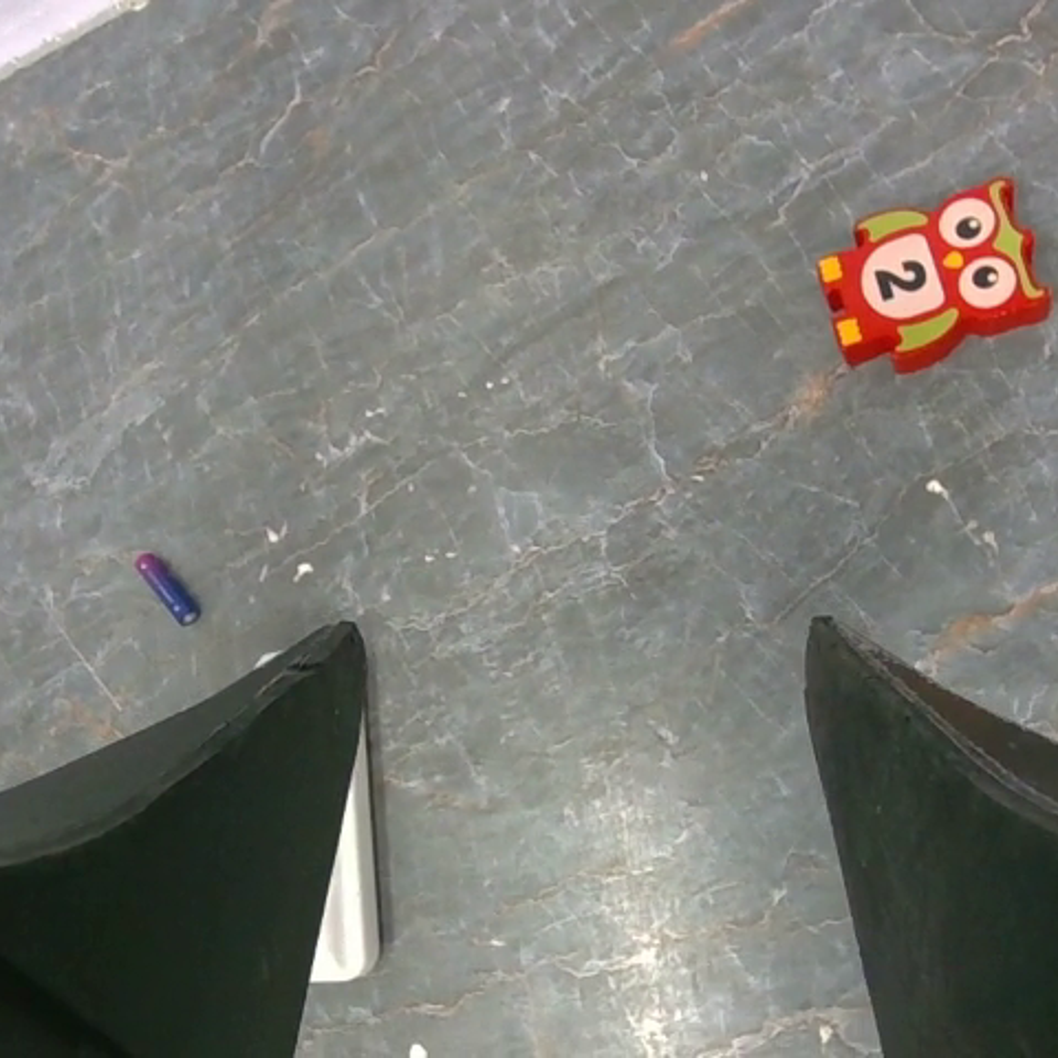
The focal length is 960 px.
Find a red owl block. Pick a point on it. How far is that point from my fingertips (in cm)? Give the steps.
Where the fingertips would meet: at (581, 641), depth: about 14.9 cm
Red owl block: at (929, 285), depth: about 32.4 cm
Forward = object depth - fingertip depth = 32.4 - 14.9 = 17.5 cm
Right of the fingertips: about 11.7 cm
Down from the fingertips: about -10.1 cm
Total distance = sqrt(forward^2 + right^2 + down^2) = sqrt(17.5^2 + 11.7^2 + (-10.1)^2) = 23.3 cm
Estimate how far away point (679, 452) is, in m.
0.368
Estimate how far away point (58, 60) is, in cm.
56.0
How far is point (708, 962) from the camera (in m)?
0.332
